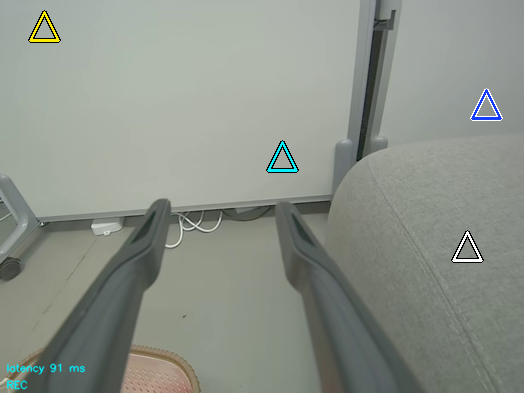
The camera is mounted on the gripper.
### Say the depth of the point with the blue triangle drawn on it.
64.5 cm

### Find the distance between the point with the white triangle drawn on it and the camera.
23.9 cm

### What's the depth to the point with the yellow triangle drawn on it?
48.3 cm

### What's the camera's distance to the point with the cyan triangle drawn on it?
69.7 cm

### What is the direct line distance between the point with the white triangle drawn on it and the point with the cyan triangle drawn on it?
49.5 cm

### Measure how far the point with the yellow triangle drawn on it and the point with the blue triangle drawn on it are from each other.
98.0 cm

